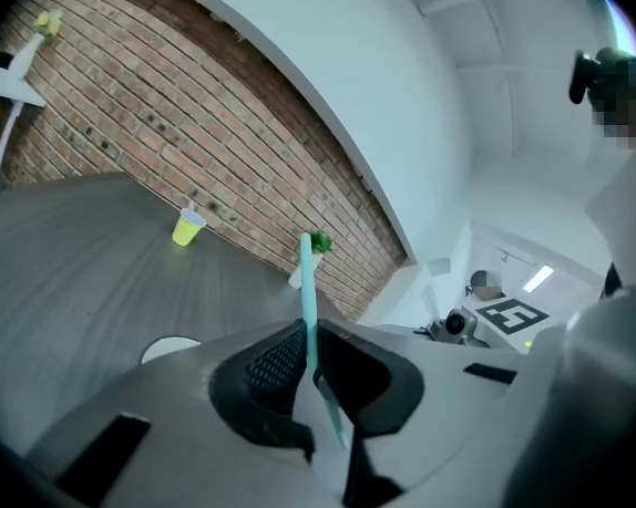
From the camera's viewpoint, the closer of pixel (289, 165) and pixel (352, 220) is pixel (289, 165).
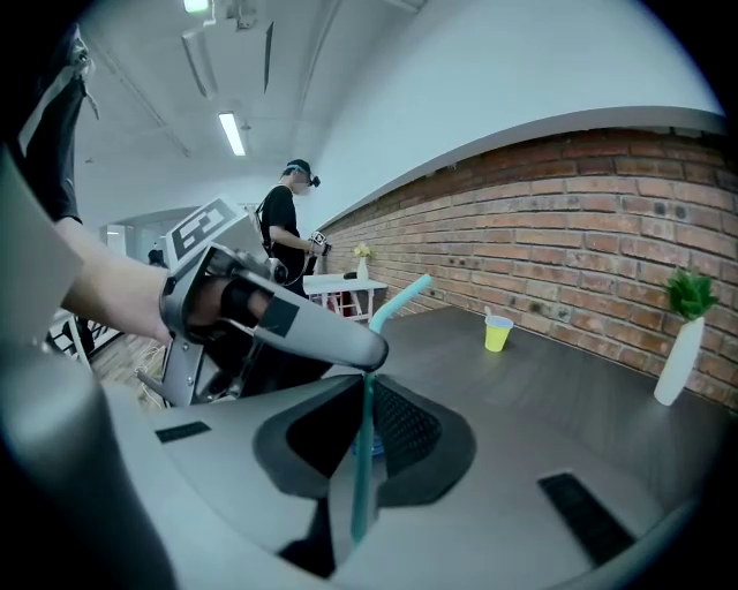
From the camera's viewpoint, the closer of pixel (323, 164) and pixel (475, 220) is pixel (475, 220).
